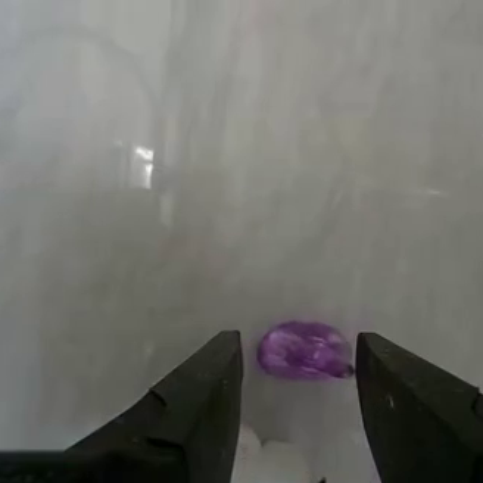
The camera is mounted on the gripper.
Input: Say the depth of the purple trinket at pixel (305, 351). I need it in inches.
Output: roughly 4.3 in
